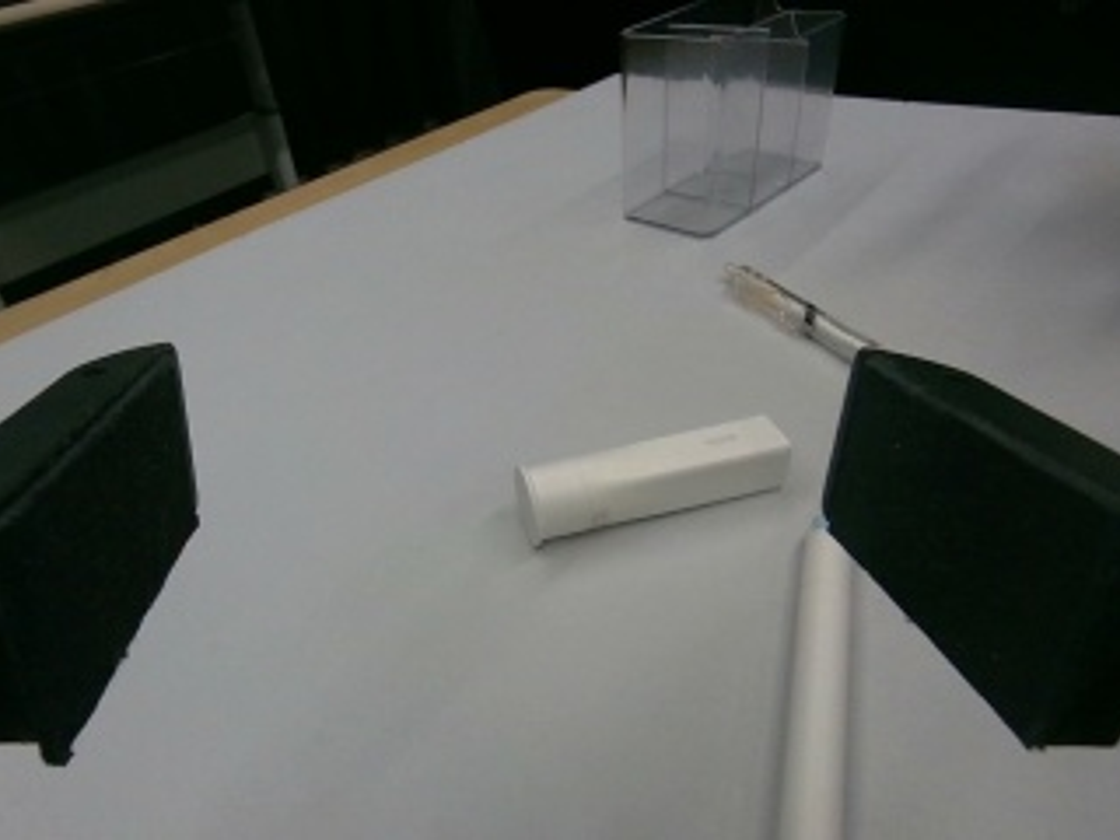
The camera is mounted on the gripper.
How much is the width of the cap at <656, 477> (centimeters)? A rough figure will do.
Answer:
Approximately 2 cm.
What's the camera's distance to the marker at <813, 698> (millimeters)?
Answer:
Approximately 188 mm.
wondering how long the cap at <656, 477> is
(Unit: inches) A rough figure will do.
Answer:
Approximately 3 in.
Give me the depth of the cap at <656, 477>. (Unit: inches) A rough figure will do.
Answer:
Approximately 10 in.
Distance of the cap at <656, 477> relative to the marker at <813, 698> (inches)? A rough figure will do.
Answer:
Approximately 3 in.
